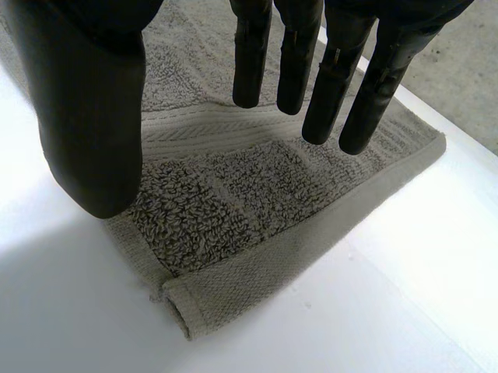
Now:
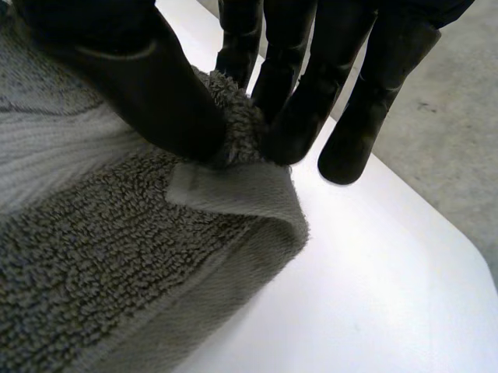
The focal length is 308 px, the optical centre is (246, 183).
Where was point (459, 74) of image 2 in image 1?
out of view
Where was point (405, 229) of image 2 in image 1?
out of view
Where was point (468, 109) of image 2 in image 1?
out of view
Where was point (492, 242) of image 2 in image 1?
out of view
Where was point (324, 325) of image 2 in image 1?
out of view
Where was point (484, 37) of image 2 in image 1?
out of view
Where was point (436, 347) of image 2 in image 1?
out of view
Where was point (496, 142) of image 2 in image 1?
out of view
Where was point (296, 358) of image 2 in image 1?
out of view
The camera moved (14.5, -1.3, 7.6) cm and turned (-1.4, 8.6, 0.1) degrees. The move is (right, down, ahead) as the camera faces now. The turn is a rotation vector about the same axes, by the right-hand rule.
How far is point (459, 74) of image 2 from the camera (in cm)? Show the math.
In image 1: out of view, so can't triangulate
Estimated depth: about 44.3 cm
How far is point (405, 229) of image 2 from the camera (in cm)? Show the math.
In image 1: out of view, so can't triangulate
Estimated depth: about 37.6 cm
